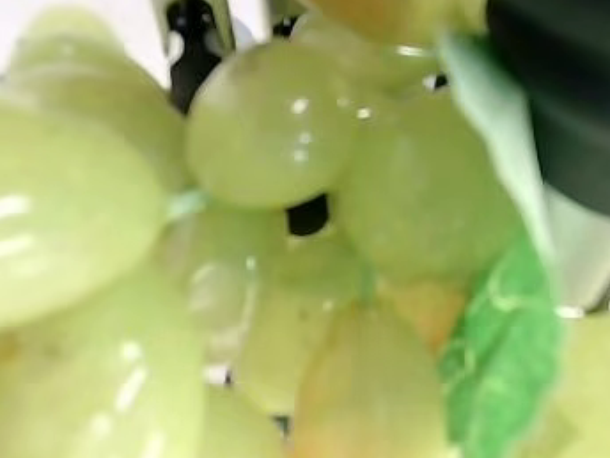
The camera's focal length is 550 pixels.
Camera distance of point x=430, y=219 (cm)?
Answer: 9 cm from the camera.
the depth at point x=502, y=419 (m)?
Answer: About 0.08 m.
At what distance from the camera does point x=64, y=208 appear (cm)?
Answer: Depth: 7 cm.
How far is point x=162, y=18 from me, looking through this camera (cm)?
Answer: It's about 12 cm away.
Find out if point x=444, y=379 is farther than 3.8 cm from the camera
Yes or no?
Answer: Yes
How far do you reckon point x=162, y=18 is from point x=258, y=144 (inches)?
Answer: approx 2 in
